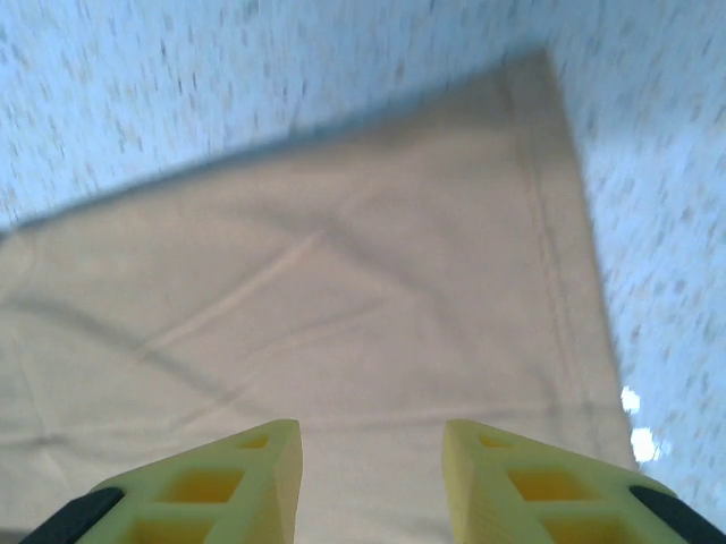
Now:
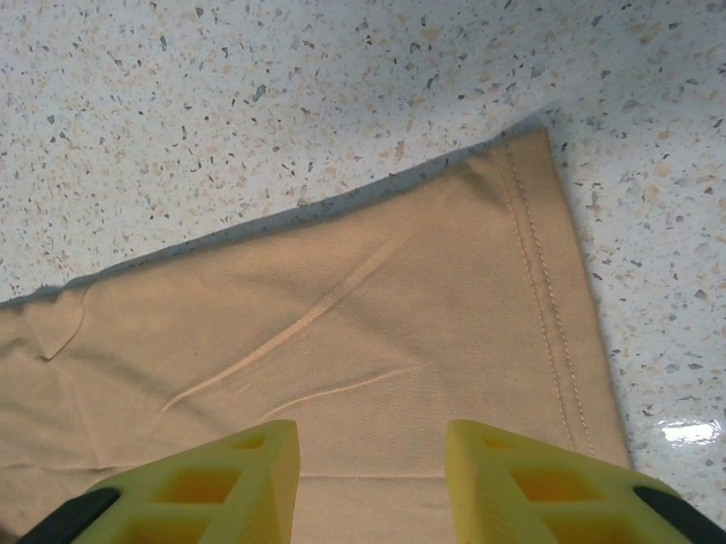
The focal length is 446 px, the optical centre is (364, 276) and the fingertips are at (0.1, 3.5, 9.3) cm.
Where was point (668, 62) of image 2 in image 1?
out of view
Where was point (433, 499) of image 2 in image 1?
[425, 441]
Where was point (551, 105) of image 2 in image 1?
[554, 22]
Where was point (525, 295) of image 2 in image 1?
[523, 223]
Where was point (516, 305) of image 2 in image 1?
[513, 233]
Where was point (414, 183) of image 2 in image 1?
[413, 105]
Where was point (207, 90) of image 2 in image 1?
[191, 5]
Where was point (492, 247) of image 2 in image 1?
[491, 173]
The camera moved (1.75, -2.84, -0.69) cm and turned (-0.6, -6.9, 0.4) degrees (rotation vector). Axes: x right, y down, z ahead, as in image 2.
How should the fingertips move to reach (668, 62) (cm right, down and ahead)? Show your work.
In image 1: out of view, so can't triangulate
Depth by eye ≈ 12.7 cm
Right of the camera ≈ 8.8 cm
Down from the camera ≈ -6.2 cm
Offset = (right, down, depth) - fingertips = (8.8, -6.2, 12.7) - (0.1, 3.5, 9.3) = (8.7, -9.7, 3.4) cm
Would closing now pinch that exact spot? no
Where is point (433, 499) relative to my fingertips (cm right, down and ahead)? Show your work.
In image 1: (425, 441)
Lens distortion: small
Corrected for the turn = (425, 441) rotated by (0.6, 6.9, -0.4) degrees = (482, 439)
Shift in y = 439 - 499 = -60 px
Pixels from centre = 439 - 276 = 163 px
Depth = (focal length · move down - pixels from centre · move ahead) / shift = (446 · (-2.84) - 163 · (-0.69)) / (-60) = (-1266.64 - (-112.47)) / (-60) = -1154.17 / (-60) = 19.2 cm
Right of the camera = (x - centre x) · depth / focal length = (433 - 364) · 19.2 / 446 = 3.0 cm
Down from the camera = (y - centre y) · depth / focal length = (499 - 276) · 19.2 / 446 = 9.6 cm
Offset = (right, down, depth) - fingertips = (3.0, 9.6, 19.2) - (0.1, 3.5, 9.3) = (2.9, 6.1, 9.9) cm
Would closing now pinch that exact spot? no
